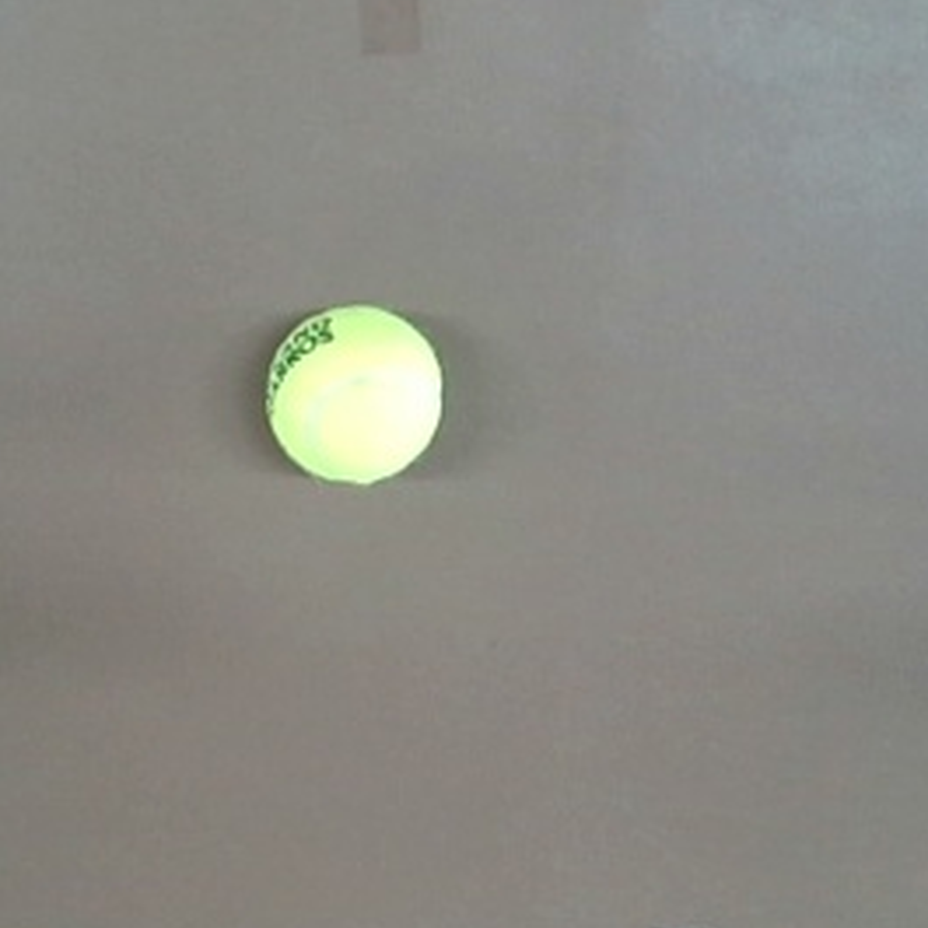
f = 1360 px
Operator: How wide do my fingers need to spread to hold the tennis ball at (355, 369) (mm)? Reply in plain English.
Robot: The tennis ball at (355, 369) measures 65 mm across.
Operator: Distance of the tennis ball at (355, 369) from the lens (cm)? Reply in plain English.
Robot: From where the picture was taken, the tennis ball at (355, 369) is about 49.9 cm away.
